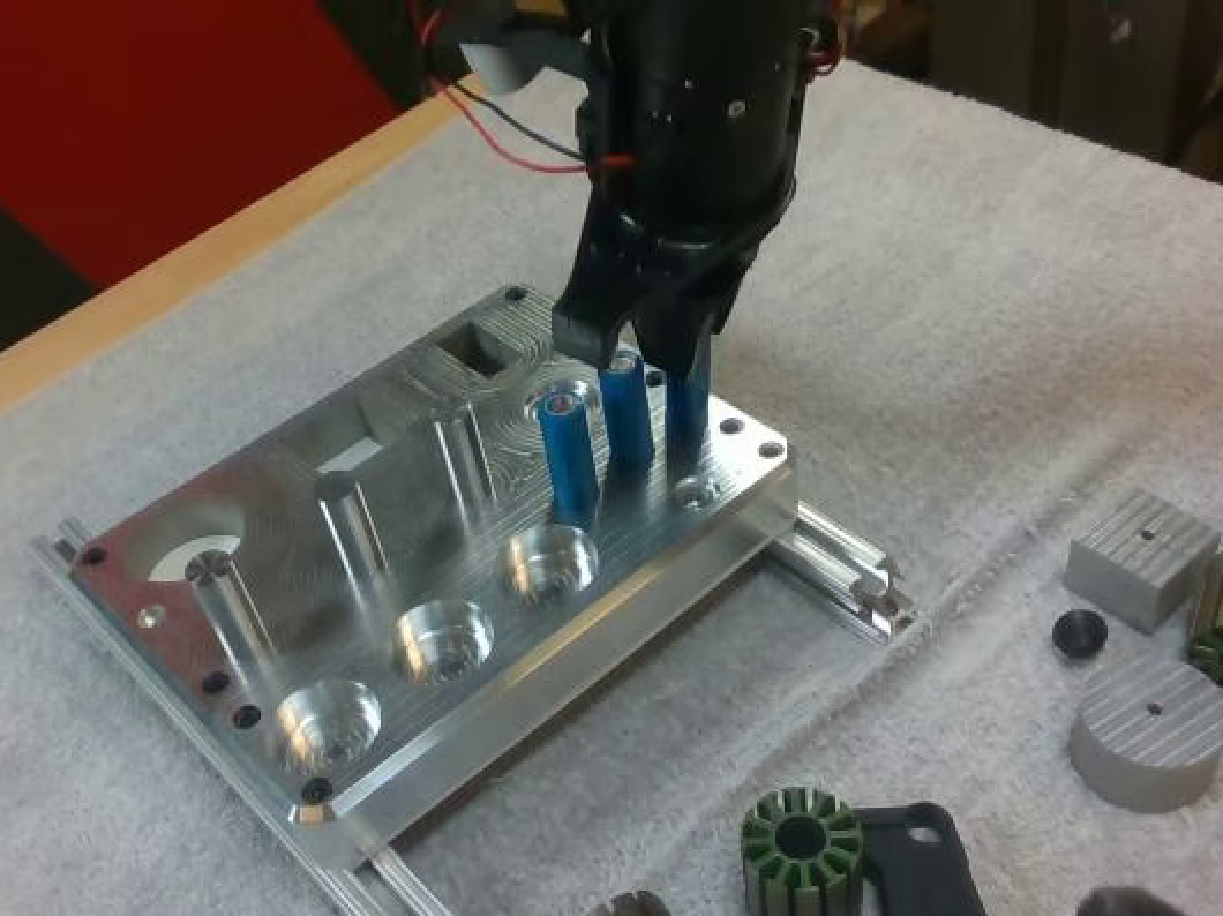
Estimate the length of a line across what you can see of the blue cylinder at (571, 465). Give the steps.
Actual size: about 4.9 cm
Edge pixels: (558, 392), (580, 514)
Size in the image = sqrt((580 - 558)^2 + (514 - 392)^2) = 124 px
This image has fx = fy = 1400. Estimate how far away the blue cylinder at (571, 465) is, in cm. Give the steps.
Distance = focal length * actual size / size in the image = 1400 * 4.9 / 124 = 55.3 cm
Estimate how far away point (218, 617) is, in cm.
49.0
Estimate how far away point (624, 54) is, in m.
0.410
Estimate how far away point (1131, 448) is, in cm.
59.9
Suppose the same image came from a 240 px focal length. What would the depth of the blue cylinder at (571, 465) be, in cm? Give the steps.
Distance = focal length * actual size / size in the image = 240 * 4.9 / 124 = 9.5 cm
